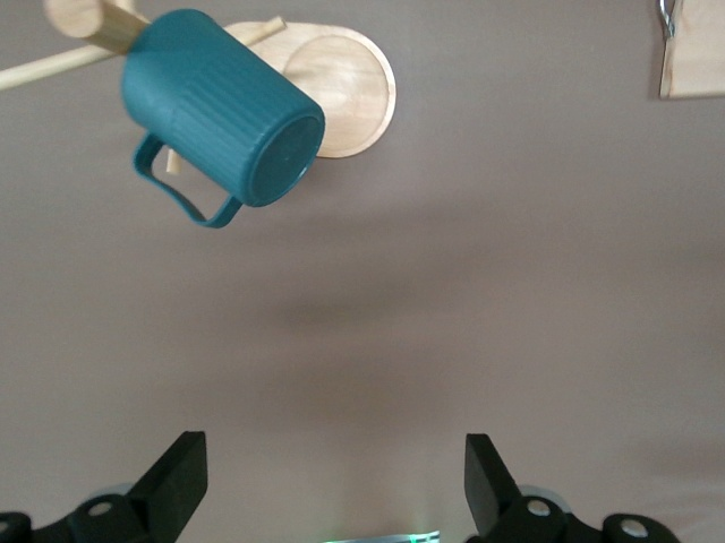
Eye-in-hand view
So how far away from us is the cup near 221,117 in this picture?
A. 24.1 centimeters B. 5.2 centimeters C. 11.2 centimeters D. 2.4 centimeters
A
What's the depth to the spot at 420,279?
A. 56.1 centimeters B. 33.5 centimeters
A
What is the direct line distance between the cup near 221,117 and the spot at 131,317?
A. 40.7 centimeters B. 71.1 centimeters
A
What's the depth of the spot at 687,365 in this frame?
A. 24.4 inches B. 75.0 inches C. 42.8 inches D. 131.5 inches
A
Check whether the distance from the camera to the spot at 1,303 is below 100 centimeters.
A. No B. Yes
B
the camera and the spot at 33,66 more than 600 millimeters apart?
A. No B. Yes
A
